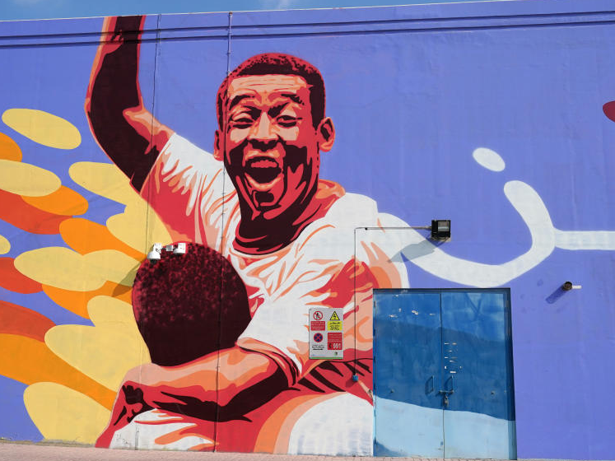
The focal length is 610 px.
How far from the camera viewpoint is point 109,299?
34.7 ft

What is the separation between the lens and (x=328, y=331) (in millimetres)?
10051

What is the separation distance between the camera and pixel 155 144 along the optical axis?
10.9m

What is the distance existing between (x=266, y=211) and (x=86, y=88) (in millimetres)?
4149

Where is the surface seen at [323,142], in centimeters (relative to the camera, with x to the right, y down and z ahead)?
(29, -155, 1057)

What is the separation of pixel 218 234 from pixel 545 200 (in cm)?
554

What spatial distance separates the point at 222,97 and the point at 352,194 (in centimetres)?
297

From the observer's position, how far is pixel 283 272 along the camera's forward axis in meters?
10.3

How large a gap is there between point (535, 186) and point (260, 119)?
4852 millimetres

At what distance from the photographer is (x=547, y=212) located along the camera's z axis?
32.6 ft

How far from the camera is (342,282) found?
10.2m

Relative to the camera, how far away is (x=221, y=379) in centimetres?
1017

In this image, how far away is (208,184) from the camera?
1072 centimetres

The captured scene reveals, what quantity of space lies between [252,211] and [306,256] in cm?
125

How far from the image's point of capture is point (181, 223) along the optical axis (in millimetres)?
10660

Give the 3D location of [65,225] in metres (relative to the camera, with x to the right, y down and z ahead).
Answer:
(-4.34, -0.08, 10.89)

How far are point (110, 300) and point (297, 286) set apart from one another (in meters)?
3.29

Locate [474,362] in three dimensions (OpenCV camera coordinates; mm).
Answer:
(2692, 2128, 9743)
